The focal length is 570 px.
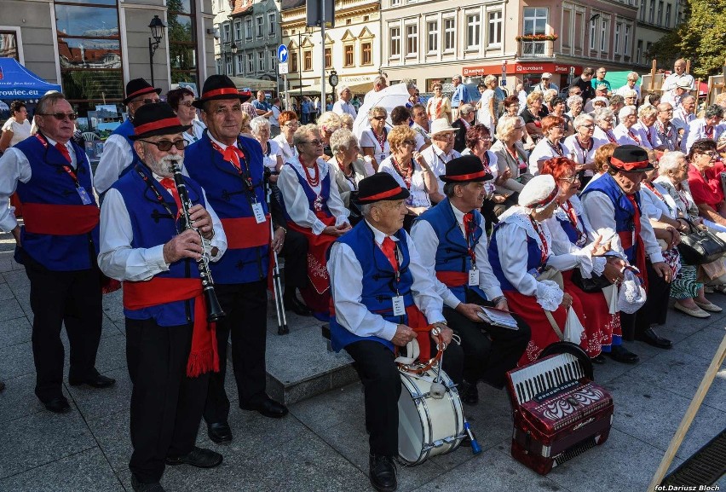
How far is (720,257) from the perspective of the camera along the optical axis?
19.7 ft

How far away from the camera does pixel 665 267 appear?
207 inches

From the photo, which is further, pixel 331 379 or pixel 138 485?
pixel 331 379

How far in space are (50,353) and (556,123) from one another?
6.06 m

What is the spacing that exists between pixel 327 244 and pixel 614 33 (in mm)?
45484

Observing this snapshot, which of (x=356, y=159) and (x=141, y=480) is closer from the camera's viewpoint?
(x=141, y=480)

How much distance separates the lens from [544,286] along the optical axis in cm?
424

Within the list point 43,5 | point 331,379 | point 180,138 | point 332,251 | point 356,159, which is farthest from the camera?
point 43,5

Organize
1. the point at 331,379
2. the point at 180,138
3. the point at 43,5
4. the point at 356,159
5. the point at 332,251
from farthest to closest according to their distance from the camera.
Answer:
1. the point at 43,5
2. the point at 356,159
3. the point at 331,379
4. the point at 332,251
5. the point at 180,138

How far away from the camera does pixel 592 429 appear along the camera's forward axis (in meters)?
3.44

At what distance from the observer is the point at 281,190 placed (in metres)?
5.35

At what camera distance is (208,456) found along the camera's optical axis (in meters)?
3.34

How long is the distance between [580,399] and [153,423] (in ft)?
8.09

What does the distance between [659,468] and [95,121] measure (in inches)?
650

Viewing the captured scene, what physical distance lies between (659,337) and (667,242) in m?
0.95

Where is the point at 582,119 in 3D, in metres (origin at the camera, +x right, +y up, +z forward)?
(2.91, 1.67, 7.50)

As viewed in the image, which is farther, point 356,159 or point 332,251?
point 356,159

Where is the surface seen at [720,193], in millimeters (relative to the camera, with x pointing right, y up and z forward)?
(4220, 624, 6691)

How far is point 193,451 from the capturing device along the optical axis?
3332 mm

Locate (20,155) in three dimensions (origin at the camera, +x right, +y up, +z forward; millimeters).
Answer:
(-2211, 584, 3662)

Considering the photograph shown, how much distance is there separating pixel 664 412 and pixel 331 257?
8.70 feet

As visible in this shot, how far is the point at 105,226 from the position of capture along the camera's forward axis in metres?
2.75

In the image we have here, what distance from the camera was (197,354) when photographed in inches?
117
